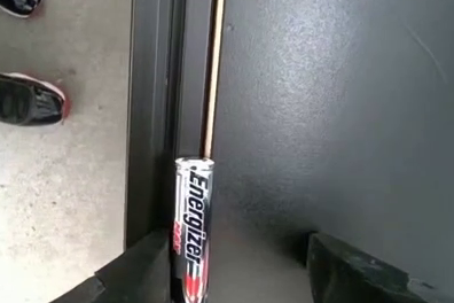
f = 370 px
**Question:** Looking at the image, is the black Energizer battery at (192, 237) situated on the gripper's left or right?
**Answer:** Left.

